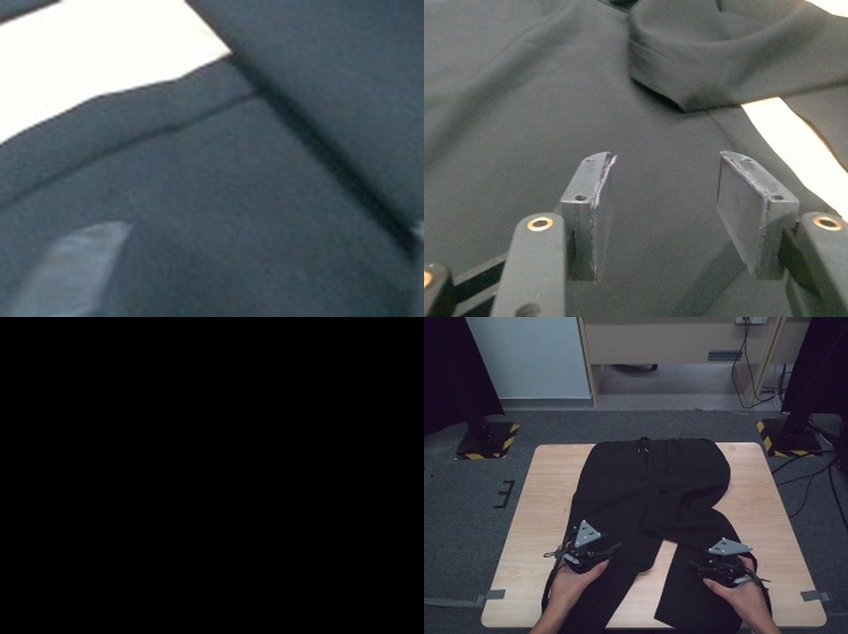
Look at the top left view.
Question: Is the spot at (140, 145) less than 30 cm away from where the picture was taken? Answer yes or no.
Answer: Yes

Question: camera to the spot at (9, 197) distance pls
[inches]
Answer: 5 in

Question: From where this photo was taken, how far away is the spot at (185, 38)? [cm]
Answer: 16 cm

